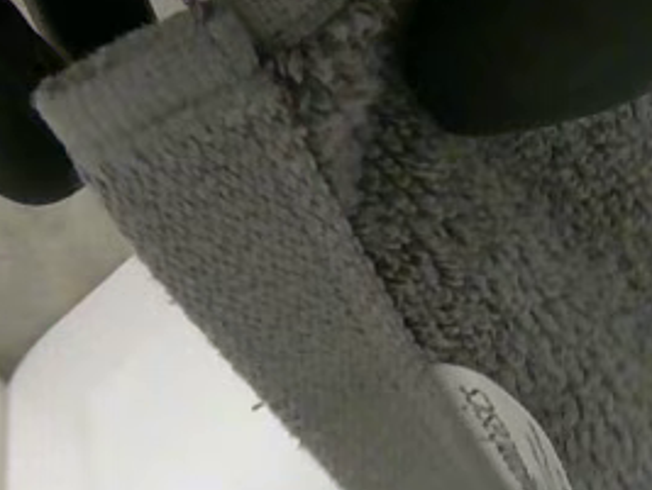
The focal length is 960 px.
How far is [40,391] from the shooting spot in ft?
2.179

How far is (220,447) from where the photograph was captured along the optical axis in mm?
453

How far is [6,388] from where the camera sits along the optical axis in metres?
0.718

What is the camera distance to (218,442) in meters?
0.457

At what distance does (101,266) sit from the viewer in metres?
0.748

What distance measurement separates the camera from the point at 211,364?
0.521 metres

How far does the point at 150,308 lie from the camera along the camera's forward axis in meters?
0.642

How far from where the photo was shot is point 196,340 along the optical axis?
55.6 centimetres

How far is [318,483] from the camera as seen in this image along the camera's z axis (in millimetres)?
385
